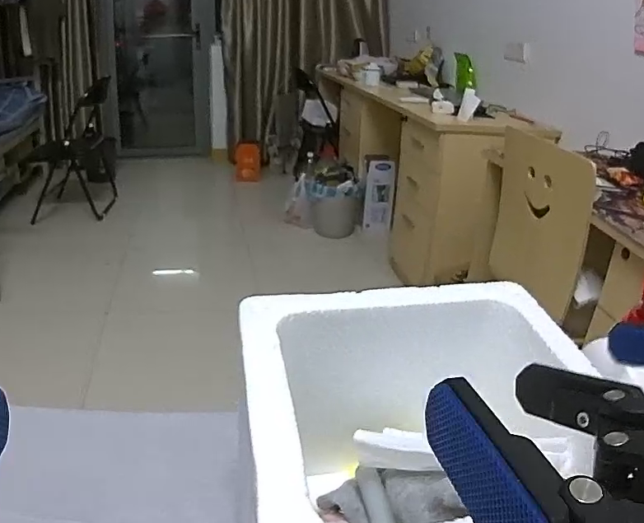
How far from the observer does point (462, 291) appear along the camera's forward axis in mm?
302

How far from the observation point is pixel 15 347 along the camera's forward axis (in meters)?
1.528

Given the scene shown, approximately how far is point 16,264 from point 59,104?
1.657m

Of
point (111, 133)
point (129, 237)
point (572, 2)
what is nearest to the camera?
point (572, 2)

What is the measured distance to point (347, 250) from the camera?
2.471m

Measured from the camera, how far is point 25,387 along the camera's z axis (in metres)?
1.364

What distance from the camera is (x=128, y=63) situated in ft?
10.992

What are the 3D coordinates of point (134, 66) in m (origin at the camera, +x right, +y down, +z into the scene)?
(-1.345, -1.451, 3.368)

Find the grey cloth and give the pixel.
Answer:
(385,493)

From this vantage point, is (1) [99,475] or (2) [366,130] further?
(2) [366,130]

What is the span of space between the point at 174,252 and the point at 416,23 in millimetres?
2120

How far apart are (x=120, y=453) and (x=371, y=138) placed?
2361 mm

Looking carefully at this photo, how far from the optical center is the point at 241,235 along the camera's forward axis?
2533mm

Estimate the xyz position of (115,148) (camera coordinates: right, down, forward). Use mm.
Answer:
(-1396, -775, 3207)

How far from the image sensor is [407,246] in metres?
2.137

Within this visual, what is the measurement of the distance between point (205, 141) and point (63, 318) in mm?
2301

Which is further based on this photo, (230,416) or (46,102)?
(46,102)

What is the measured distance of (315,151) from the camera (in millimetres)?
3052
